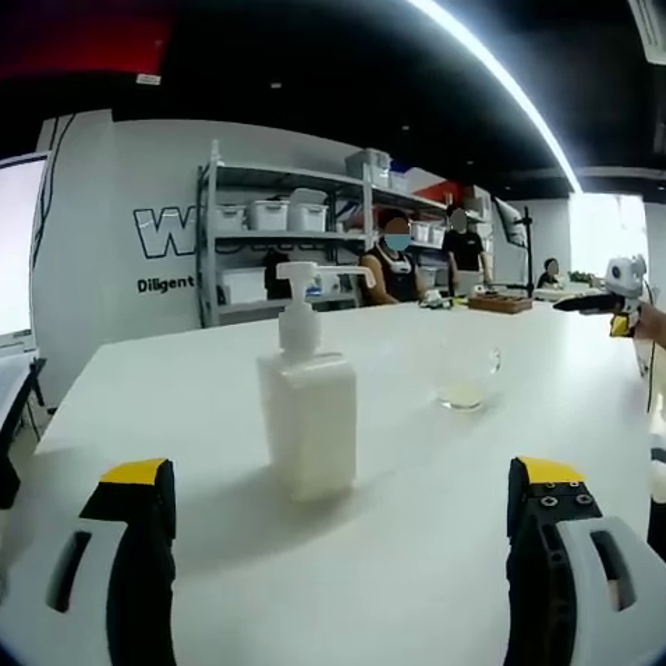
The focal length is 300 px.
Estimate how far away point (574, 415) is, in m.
0.32
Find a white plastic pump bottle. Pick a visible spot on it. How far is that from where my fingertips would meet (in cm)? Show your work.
Where the fingertips would meet: pixel (334, 449), depth ≈ 12.4 cm
White plastic pump bottle: pixel (305, 418), depth ≈ 19.8 cm
Forward = object depth − fingertip depth = 19.8 − 12.4 = 7.4 cm
Right of the fingertips ≈ -2.1 cm
Down from the fingertips ≈ 0.7 cm
Straight-line distance = √(forward² + right² + down²) = √(7.4² + (-2.1)² + 0.7²) = 7.7 cm
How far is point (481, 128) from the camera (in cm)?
244.1
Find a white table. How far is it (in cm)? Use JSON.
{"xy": [418, 556], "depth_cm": 16.1}
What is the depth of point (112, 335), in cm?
188.8
